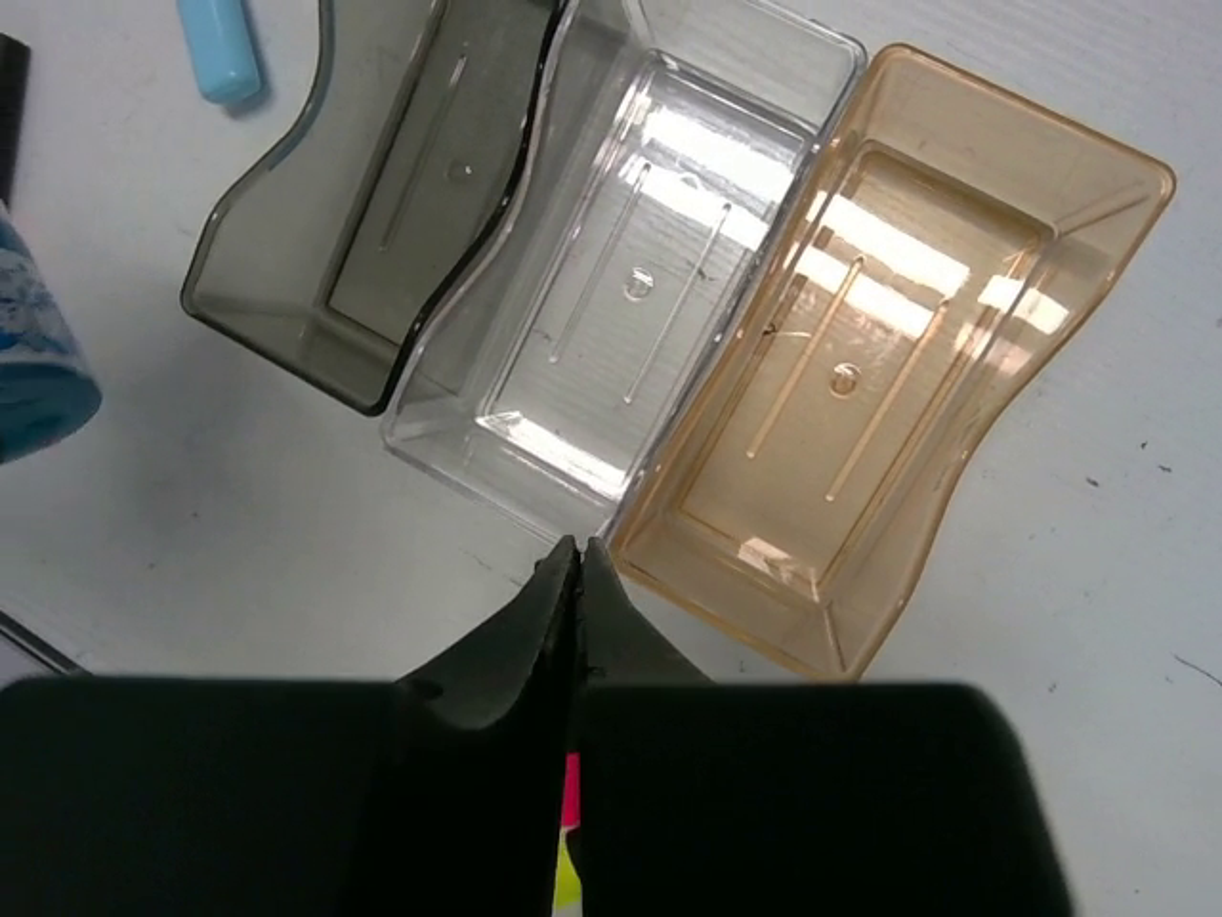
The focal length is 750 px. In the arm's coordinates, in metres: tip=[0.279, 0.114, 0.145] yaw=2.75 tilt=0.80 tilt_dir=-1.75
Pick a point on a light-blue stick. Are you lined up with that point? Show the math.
Light-blue stick: at (220, 48)
Spot straight below the gripper: (640, 500)
Offset right in the picture ≈ -0.169 m
Offset up in the picture ≈ 0.157 m
Picture right, in the arm's axes = (cos(yaw), sin(yaw)) = (cos(2.75), sin(2.75)) = (-0.924, 0.382)
Picture up, in the arm's axes = (-sin(yaw), cos(yaw)) = (-0.382, -0.924)
Move = offset right × picture right + offset up × picture up = -0.169 × (-0.924, 0.382) + 0.157 × (-0.382, -0.924) = (0.096, -0.210) m
Target = tip + move = (0.279, 0.114) + (0.096, -0.210) = (0.375, -0.096) m
Distance to move = √(0.096² + (-0.210)²) = 0.231 m
Lined up (within 0.02 m)? 0.231 ≥ 0.02, so no
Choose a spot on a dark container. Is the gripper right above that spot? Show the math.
Dark container: at (363, 211)
Spot straight below the gripper: (640, 500)
Offset right in the picture ≈ -0.121 m
Offset up in the picture ≈ 0.100 m
Picture right, in the arm's axes = (cos(yaw), sin(yaw)) = (cos(2.75), sin(2.75)) = (-0.924, 0.382)
Picture up, in the arm's axes = (-sin(yaw), cos(yaw)) = (-0.382, -0.924)
Move = offset right × picture right + offset up × picture up = -0.121 × (-0.924, 0.382) + 0.100 × (-0.382, -0.924) = (0.074, -0.139) m
Target = tip + move = (0.279, 0.114) + (0.074, -0.139) = (0.353, -0.025) m
Distance to move = √(0.074² + (-0.139)²) = 0.157 m
Lined up (within 0.02 m)? 0.157 ≥ 0.02, so no
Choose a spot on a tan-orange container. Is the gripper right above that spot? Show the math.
Tan-orange container: at (898, 363)
Spot straight below the gripper: (640, 500)
Offset right in the picture ≈ 0.079 m
Offset up in the picture ≈ 0.041 m
Picture right, in the arm's axes = (cos(yaw), sin(yaw)) = (cos(2.75), sin(2.75)) = (-0.924, 0.382)
Picture up, in the arm's axes = (-sin(yaw), cos(yaw)) = (-0.382, -0.924)
Move = offset right × picture right + offset up × picture up = 0.079 × (-0.924, 0.382) + 0.041 × (-0.382, -0.924) = (-0.089, -0.008) m
Target = tip + move = (0.279, 0.114) + (-0.089, -0.008) = (0.190, 0.106) m
Distance to move = √((-0.089)² + (-0.008)²) = 0.089 m
Lined up (within 0.02 m)? 0.089 ≥ 0.02, so no
